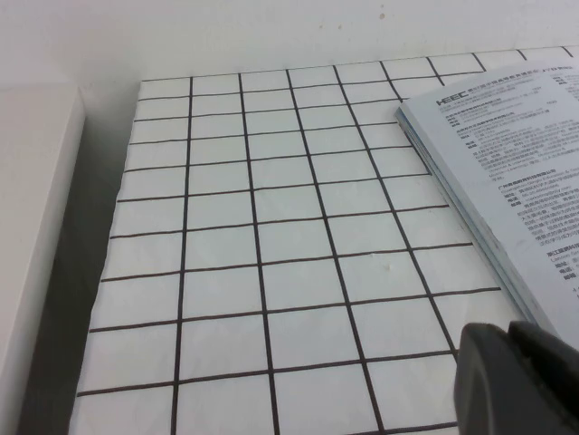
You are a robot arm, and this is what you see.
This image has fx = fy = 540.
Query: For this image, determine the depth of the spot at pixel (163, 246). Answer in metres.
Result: 0.374 metres from the camera.
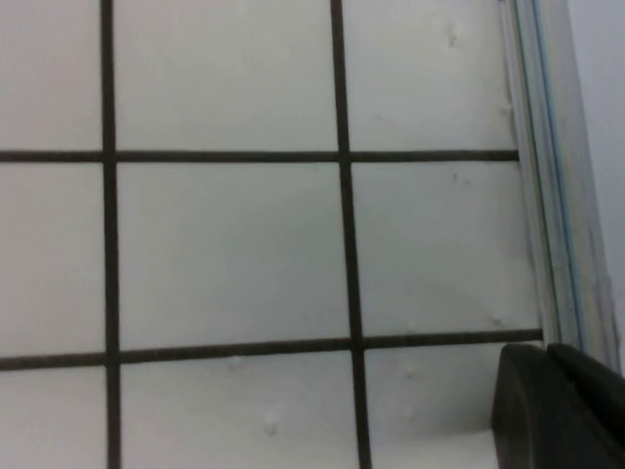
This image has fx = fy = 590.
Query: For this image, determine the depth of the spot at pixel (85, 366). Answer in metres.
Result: 0.137 metres from the camera.
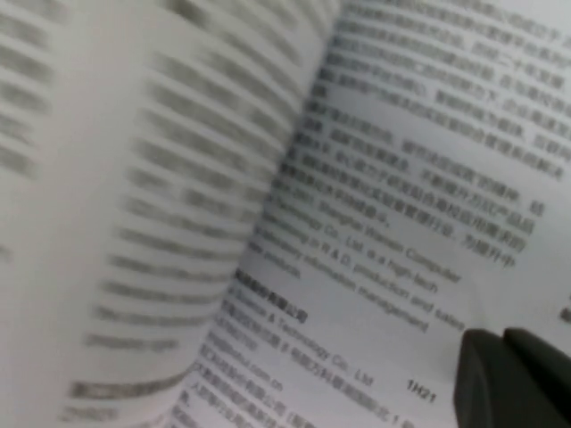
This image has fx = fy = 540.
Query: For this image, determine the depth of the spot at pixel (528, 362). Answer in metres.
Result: 0.099 metres from the camera.
